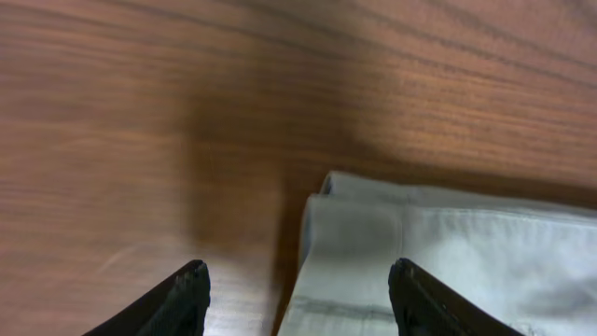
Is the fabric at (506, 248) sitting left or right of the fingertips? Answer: Right.
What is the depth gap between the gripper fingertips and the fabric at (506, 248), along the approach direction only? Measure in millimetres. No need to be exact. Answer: 44 mm.
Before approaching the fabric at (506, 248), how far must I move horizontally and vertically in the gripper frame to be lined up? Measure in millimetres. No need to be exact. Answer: 102 mm to the right, 28 mm down.
